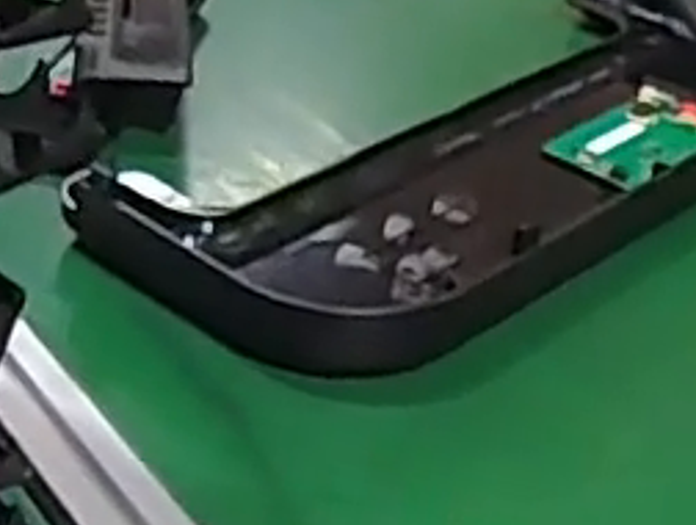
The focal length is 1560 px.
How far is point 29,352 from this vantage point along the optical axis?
2.228 feet

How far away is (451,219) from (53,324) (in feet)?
0.751

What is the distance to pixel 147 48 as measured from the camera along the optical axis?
0.904m

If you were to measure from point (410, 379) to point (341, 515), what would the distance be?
100 mm

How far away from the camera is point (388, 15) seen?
153.5cm

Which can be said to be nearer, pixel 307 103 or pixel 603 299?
pixel 603 299

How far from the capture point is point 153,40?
915 millimetres

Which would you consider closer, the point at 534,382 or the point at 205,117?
the point at 534,382

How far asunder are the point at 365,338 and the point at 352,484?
0.093 meters

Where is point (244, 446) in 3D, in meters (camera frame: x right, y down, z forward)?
(-0.045, 0.078, 0.672)

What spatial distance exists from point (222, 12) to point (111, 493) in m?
0.988

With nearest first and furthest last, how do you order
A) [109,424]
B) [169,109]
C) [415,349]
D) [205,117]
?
1. [109,424]
2. [415,349]
3. [169,109]
4. [205,117]

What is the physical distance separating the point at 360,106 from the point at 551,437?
36.27 inches

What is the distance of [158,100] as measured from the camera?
0.869m

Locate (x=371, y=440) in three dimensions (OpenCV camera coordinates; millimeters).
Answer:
(10, 77, 683)

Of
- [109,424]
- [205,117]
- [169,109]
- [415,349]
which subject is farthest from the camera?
[205,117]

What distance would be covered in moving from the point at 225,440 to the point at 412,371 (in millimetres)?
105

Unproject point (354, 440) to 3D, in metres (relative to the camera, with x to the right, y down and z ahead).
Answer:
(0.003, 0.077, 0.683)

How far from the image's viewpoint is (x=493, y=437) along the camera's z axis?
0.684m

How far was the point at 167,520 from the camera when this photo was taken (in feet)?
2.011

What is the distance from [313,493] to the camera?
2.141 ft

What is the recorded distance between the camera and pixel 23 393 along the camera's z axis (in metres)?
0.655
